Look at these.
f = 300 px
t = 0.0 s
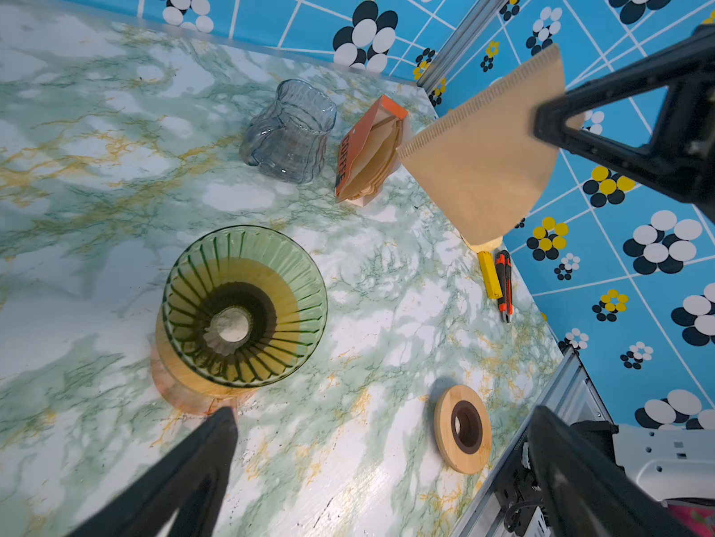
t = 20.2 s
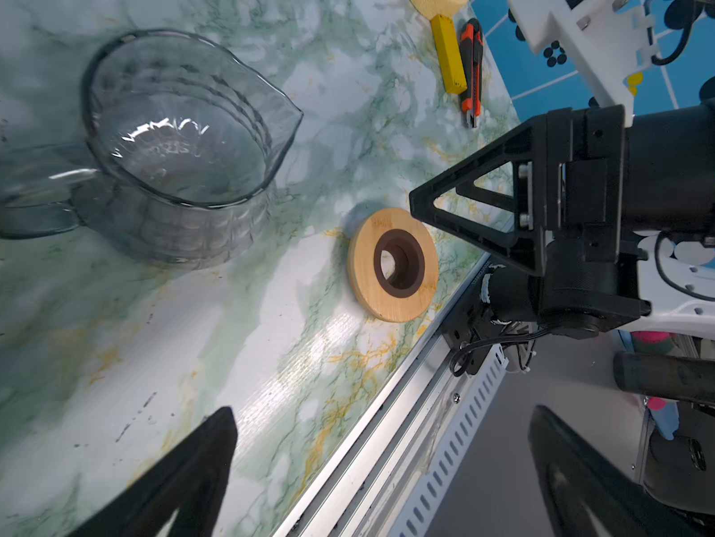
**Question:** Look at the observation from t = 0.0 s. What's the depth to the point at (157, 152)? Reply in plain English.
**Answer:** 354 millimeters from the camera.

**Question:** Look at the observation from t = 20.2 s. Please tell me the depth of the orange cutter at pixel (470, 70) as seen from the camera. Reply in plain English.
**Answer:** 384 millimeters, roughly.

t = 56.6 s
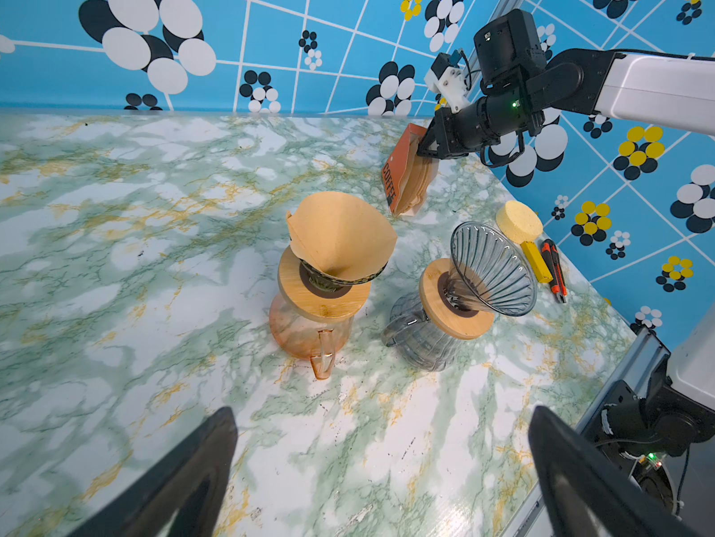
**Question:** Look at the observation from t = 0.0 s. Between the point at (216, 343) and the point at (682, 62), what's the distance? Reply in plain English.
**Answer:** It comes to 300 millimeters.

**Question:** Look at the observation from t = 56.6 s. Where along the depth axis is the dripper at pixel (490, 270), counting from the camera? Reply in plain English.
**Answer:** About 355 millimeters.

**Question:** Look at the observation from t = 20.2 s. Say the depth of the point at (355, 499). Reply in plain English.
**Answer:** 261 millimeters from the camera.

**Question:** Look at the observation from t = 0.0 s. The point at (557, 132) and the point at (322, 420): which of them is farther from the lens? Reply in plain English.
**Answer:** It would be the point at (322, 420).

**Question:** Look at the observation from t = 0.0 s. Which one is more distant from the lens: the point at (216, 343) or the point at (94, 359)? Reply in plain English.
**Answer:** The point at (94, 359) sits farther back.

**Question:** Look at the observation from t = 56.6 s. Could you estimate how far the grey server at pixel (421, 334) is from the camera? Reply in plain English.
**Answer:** It's about 370 millimeters away.

